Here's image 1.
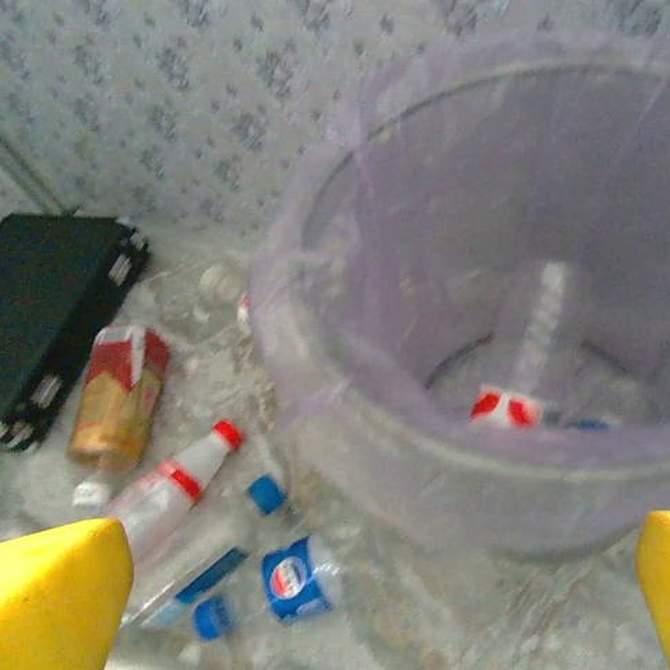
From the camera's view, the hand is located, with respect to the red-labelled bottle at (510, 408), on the left.
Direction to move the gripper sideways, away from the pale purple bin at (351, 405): right.
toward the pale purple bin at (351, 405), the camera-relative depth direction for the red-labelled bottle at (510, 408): closer
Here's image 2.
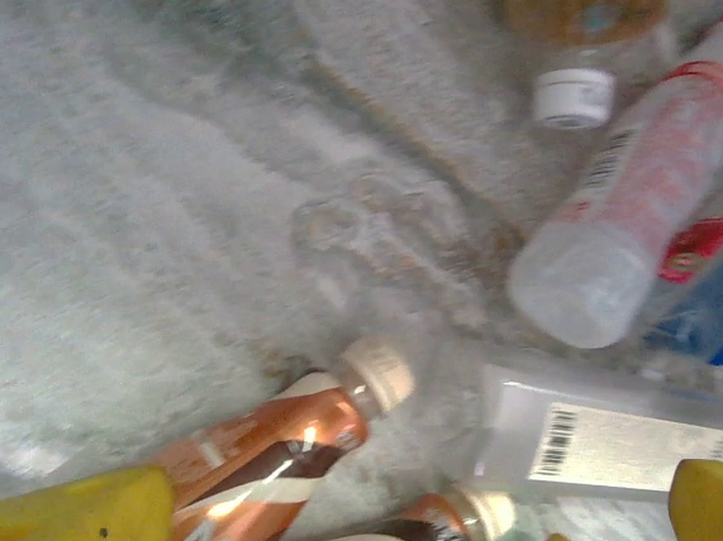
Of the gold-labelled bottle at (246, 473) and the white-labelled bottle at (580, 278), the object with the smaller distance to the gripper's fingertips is the gold-labelled bottle.
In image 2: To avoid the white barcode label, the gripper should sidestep left.
